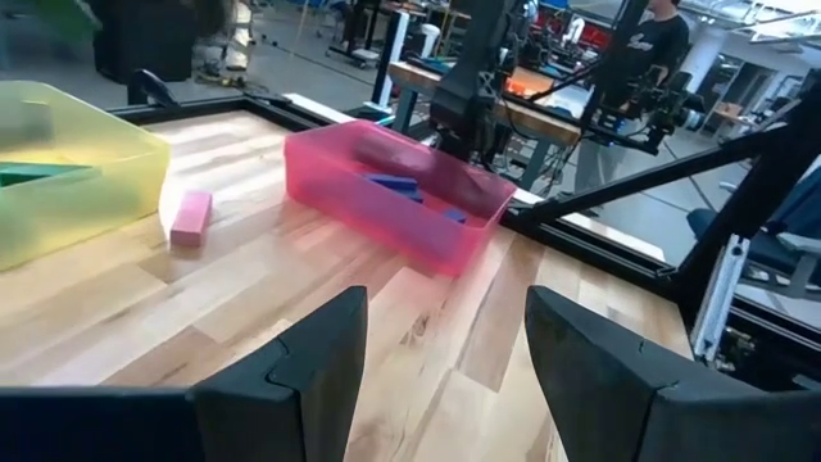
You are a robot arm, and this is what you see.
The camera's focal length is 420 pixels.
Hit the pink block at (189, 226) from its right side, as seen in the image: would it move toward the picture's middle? No
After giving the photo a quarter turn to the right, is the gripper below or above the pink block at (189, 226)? Below
